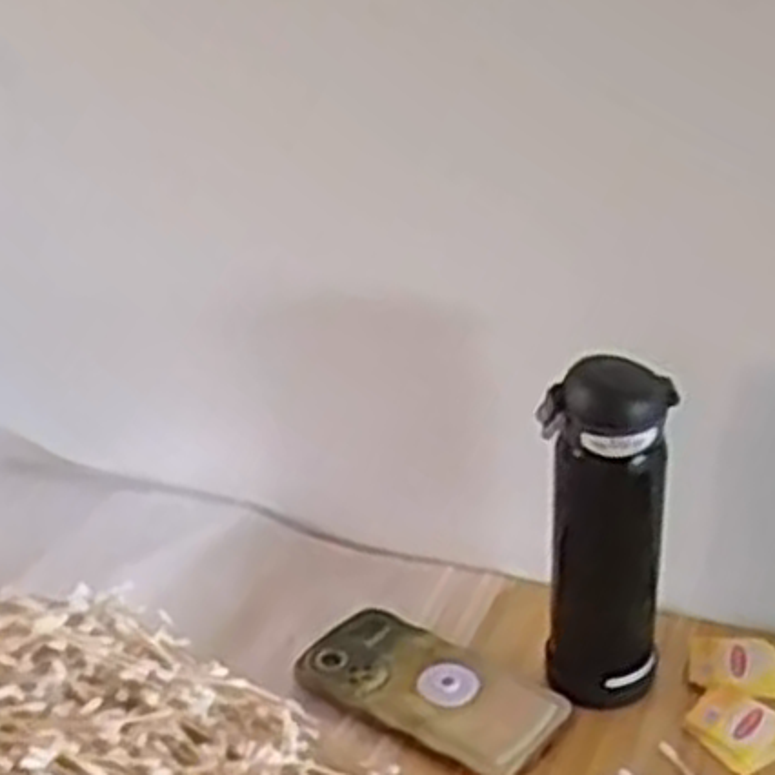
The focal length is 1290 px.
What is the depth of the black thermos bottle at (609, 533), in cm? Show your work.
Edges: (614, 354), (581, 705)
True size ≈ 20.4 cm
Apparent size = √((614 - 581)² + (705 - 354)²) = 353 px
Depth = focal length × true size / apparent size = 1290 × 20.4 / 353 = 74.5 cm
